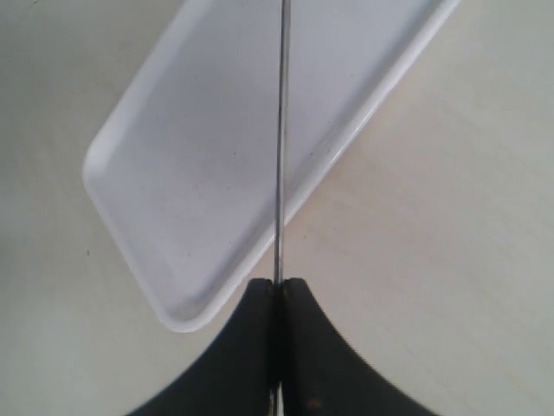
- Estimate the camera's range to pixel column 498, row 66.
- It's 19 centimeters away.
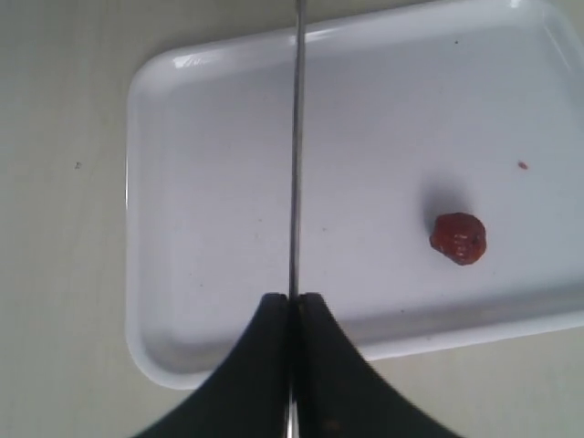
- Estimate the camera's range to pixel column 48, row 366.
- It's 23 centimeters away.
